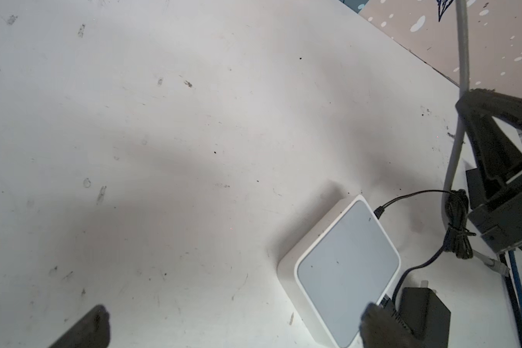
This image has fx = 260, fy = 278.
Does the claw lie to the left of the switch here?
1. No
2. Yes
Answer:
2
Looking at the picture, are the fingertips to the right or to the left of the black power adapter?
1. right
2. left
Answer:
2
